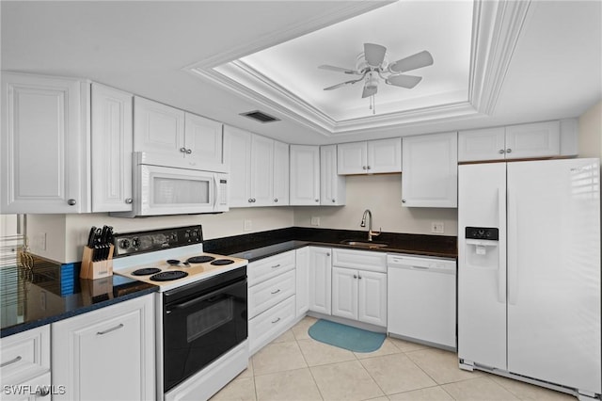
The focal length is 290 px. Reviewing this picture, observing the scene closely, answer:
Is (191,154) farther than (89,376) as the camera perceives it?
Yes

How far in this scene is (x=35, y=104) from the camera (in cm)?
161

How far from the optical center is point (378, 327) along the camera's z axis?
2.98m

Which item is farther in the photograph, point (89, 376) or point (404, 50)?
point (404, 50)

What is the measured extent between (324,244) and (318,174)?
901 mm

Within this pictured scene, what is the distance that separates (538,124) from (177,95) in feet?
9.60

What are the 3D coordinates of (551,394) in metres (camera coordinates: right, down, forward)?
(1.77, 1.37, 2.07)

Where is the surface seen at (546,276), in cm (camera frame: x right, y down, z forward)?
(167, 51, 200)

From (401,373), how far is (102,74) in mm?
2886

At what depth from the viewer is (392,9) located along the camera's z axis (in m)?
1.47

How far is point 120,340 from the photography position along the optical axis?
61.7 inches

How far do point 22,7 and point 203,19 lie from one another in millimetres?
644

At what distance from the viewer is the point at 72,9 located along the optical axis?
1101 millimetres

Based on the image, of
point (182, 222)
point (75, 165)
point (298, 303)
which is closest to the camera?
point (75, 165)

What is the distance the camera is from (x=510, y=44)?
1.30 meters

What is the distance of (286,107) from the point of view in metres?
2.29

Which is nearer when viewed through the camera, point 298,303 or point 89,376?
point 89,376

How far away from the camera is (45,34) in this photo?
1252mm

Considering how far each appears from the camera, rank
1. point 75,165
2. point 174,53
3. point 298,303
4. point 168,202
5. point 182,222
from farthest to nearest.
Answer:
point 298,303 > point 182,222 > point 168,202 > point 75,165 > point 174,53

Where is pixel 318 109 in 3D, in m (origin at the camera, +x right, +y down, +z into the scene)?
(0.15, -0.80, 2.58)

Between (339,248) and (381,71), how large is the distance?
1842 millimetres

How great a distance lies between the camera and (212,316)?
2.02 metres

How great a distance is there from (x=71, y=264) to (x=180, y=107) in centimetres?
127
